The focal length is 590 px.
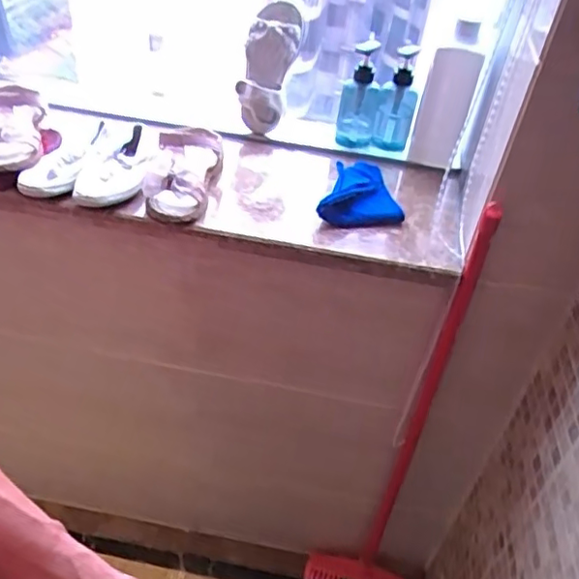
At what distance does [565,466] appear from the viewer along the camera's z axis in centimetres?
72.0

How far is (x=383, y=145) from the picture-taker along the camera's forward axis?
963 millimetres

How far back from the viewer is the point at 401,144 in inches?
37.53

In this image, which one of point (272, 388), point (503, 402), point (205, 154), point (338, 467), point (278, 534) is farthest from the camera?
point (278, 534)

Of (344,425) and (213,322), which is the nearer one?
(213,322)

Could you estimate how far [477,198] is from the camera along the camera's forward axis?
78.4 cm

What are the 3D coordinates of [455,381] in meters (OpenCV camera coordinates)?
(0.269, 0.150, 0.960)

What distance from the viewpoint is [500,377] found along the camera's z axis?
35.93 inches

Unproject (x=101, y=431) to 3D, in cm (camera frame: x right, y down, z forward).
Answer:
(-38.1, 28.7, 120.0)

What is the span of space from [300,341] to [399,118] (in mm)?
381

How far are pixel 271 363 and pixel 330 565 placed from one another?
1.841ft

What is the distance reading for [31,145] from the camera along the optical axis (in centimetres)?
76.7

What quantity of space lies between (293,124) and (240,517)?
0.840 m

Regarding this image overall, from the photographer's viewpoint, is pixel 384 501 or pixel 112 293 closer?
pixel 112 293

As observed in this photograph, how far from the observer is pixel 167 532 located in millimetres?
1371

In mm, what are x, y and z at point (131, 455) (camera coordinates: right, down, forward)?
(-328, 344, 1227)

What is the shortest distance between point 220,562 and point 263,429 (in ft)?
1.405

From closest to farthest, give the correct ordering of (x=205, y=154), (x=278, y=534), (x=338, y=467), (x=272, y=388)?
(x=205, y=154) < (x=272, y=388) < (x=338, y=467) < (x=278, y=534)

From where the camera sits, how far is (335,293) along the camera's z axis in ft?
2.726

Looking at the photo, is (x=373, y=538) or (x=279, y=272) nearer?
(x=279, y=272)

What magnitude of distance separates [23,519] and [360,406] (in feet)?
2.015

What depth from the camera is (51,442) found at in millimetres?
1228

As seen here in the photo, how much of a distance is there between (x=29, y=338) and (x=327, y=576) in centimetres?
78.4
